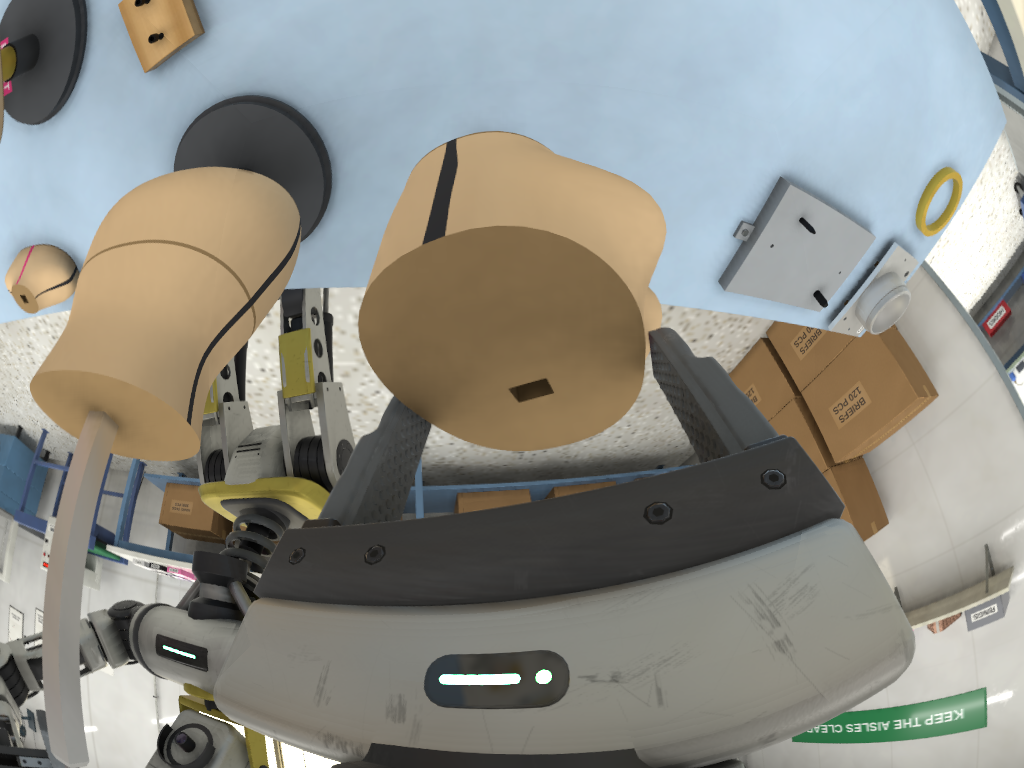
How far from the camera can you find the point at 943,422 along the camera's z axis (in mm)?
989

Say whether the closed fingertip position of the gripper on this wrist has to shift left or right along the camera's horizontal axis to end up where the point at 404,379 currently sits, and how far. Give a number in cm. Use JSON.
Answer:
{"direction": "left", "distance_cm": 4.4}

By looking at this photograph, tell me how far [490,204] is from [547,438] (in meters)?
0.142

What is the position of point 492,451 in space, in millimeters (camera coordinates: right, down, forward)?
(-122, 423, 2391)

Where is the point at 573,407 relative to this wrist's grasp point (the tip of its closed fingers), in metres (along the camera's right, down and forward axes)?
(0.019, 0.012, 0.018)

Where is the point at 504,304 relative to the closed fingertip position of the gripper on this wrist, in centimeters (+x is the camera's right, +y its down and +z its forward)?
(-1.0, -1.9, -5.4)

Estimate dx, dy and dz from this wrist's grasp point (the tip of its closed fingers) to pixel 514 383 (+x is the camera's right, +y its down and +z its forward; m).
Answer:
(-0.008, 0.001, -0.012)

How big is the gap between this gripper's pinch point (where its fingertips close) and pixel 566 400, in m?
0.019

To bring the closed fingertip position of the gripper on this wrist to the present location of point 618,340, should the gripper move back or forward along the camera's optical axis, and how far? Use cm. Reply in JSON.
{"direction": "back", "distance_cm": 2.8}

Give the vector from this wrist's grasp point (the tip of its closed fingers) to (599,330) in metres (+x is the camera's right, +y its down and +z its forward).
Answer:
(0.019, -0.015, -0.035)

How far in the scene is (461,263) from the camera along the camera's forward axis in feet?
0.273

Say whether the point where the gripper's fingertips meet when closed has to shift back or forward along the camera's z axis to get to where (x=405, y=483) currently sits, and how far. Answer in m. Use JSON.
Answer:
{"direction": "back", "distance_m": 0.025}

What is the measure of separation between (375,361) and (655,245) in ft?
0.319

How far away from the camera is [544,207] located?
0.282ft

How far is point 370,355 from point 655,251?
97 mm

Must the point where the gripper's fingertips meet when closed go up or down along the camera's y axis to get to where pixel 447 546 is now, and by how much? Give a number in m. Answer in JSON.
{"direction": "down", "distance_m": 0.029}

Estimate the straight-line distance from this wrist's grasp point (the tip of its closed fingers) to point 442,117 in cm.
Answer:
25.3

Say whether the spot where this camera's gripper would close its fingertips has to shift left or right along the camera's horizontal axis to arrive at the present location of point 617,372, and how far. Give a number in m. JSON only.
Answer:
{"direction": "right", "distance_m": 0.032}

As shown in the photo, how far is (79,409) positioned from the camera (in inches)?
4.21

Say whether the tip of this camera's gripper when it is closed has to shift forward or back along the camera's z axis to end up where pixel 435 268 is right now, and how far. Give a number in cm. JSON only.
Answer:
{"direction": "back", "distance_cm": 6.9}
